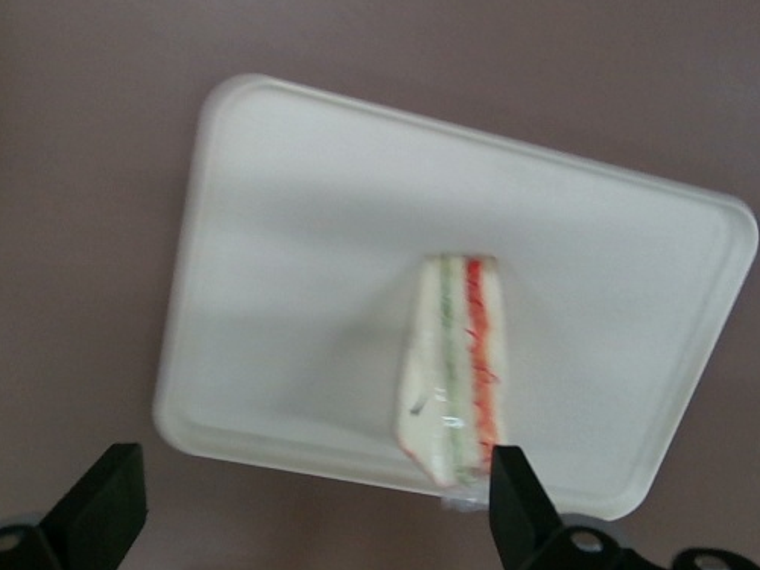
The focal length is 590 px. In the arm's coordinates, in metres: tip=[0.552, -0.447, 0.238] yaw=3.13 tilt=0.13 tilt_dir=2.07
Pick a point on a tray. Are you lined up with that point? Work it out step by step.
Tray: pixel (301, 272)
Spot straight below the gripper: (322, 247)
Offset right in the image ≈ -0.015 m
Offset up in the image ≈ -0.017 m
Image right, in the arm's axes = (cos(yaw), sin(yaw)) = (cos(3.13), sin(3.13)) = (-1.000, 0.012)
Image up, in the arm's axes = (-sin(yaw), cos(yaw)) = (-0.012, -1.000)
Move = offset right × image right + offset up × image up = -0.015 × (-1.000, 0.012) + (-0.017) × (-0.012, -1.000) = (0.015, 0.017) m
New position = tip + move = (0.552, -0.447) + (0.015, 0.017) = (0.567, -0.430) m
Length of the move = √(0.015² + 0.017²) = 0.023 m
Lined up (within 0.02 m)? 0.023 ≥ 0.02, so no
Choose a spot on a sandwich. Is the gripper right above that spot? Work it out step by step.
Sandwich: pixel (455, 362)
Spot straight below the gripper: (322, 247)
Offset right in the image ≈ 0.077 m
Offset up in the image ≈ -0.059 m
Image right, in the arm's axes = (cos(yaw), sin(yaw)) = (cos(3.13), sin(3.13)) = (-1.000, 0.012)
Image up, in the arm's axes = (-sin(yaw), cos(yaw)) = (-0.012, -1.000)
Move = offset right × image right + offset up × image up = 0.077 × (-1.000, 0.012) + (-0.059) × (-0.012, -1.000) = (-0.076, 0.060) m
New position = tip + move = (0.552, -0.447) + (-0.076, 0.060) = (0.476, -0.387) m
Length of the move = √((-0.076)² + 0.060²) = 0.097 m
Lined up (within 0.02 m)? 0.097 ≥ 0.02, so no
